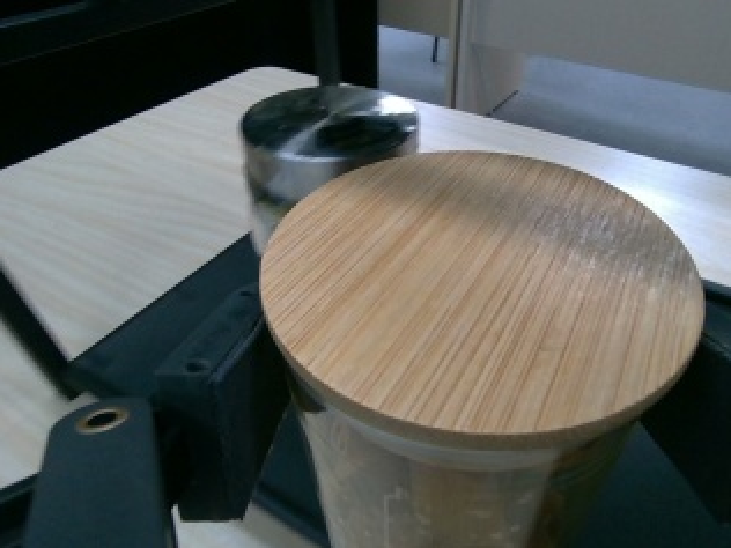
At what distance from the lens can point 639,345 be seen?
0.200 feet

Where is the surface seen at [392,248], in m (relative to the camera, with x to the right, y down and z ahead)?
(0.004, -0.004, 0.080)

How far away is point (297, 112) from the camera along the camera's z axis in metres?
0.204

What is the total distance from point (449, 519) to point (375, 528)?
0.015 m

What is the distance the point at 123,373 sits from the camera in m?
0.252

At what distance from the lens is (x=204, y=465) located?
2.78 inches

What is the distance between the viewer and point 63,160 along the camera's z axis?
1.446 ft

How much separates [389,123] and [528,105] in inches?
87.74

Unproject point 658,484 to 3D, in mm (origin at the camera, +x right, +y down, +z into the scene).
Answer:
(120, 86, 194)

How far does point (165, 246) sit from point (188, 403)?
299 millimetres

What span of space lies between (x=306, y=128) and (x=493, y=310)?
143mm

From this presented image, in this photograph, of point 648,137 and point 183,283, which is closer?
point 183,283

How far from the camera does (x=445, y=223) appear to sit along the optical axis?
0.085m

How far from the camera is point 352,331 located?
6.6 cm

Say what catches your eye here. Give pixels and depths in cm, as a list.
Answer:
- pasta jar [466,461]: 5.8 cm

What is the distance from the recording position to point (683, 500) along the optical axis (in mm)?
188

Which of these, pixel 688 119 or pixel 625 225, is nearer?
pixel 625 225

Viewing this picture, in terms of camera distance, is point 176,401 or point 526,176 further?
point 526,176
